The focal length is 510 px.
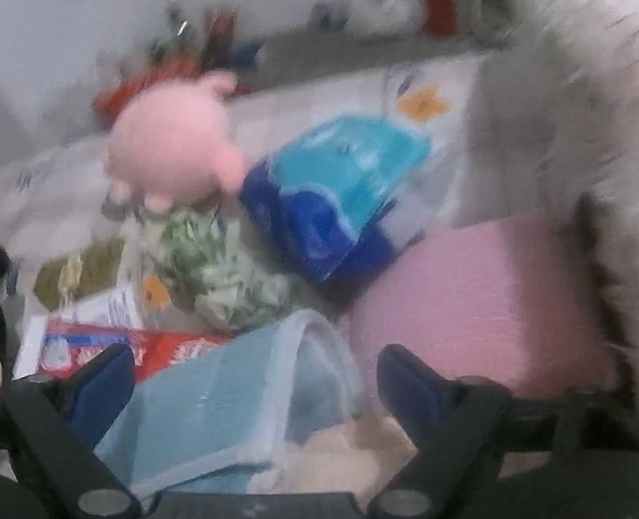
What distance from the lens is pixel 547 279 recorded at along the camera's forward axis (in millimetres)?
180

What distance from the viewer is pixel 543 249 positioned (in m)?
0.188

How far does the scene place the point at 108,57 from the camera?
62.45 inches

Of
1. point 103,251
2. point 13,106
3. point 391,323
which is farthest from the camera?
point 13,106

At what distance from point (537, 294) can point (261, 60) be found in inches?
56.69

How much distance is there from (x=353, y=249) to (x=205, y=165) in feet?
0.438

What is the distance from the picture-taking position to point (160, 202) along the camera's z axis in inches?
11.47

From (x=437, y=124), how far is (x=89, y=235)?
0.258 metres

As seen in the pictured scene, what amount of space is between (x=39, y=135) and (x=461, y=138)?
1537 millimetres

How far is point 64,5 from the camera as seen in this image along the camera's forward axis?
1.464 m

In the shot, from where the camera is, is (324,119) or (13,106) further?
(13,106)

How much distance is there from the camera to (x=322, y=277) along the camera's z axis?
18.9 centimetres

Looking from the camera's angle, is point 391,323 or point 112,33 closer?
point 391,323

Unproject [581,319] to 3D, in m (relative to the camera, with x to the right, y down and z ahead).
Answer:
(0.095, 0.021, 0.165)

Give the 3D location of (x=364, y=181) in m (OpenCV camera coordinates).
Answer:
(0.017, -0.029, 0.191)

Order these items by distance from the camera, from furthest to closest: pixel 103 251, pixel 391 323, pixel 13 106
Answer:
pixel 13 106 → pixel 103 251 → pixel 391 323

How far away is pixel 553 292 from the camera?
175 mm

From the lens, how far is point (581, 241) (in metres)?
0.185

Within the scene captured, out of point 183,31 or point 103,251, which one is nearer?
point 103,251

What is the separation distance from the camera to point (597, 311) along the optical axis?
0.164 m

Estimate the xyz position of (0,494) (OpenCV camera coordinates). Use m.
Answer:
(-0.041, 0.032, 0.053)

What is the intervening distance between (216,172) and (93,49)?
1.674m

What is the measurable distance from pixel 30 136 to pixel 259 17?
33.34 inches
